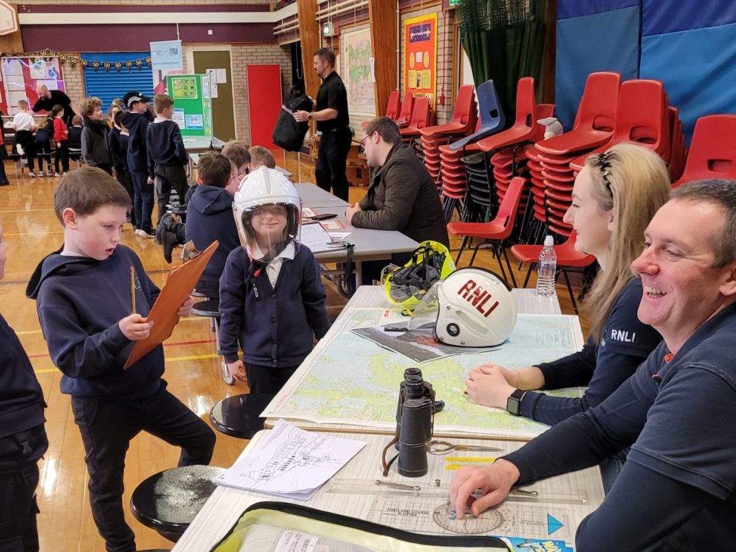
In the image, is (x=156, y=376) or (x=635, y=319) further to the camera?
(x=156, y=376)

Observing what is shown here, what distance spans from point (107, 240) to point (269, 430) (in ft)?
2.81

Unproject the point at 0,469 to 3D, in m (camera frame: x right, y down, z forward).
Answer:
(-1.00, 0.52, 1.79)

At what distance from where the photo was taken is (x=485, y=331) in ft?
7.25

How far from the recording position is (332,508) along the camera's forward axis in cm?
139

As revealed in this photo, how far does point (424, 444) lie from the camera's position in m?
1.50

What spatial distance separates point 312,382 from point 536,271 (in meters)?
4.29

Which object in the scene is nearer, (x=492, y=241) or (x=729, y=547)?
(x=729, y=547)

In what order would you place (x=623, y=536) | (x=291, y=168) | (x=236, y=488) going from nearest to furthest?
(x=623, y=536)
(x=236, y=488)
(x=291, y=168)

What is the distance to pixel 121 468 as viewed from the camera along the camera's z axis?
221cm

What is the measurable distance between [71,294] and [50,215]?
7.79 metres

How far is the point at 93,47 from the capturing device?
593 inches

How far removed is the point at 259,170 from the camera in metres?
2.64

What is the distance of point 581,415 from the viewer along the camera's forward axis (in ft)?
5.12

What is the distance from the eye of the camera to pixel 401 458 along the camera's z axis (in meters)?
1.51

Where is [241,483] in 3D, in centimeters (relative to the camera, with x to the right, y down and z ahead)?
(-28, 46, 147)

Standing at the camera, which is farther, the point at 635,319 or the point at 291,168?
the point at 291,168

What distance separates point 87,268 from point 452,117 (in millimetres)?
6443

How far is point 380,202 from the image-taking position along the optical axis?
173 inches

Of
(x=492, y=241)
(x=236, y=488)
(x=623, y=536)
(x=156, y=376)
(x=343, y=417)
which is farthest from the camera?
(x=492, y=241)

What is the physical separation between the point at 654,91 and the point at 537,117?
168cm

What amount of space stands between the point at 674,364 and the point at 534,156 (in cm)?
465

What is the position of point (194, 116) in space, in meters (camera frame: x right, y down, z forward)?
(-2.58, -2.37, 9.91)
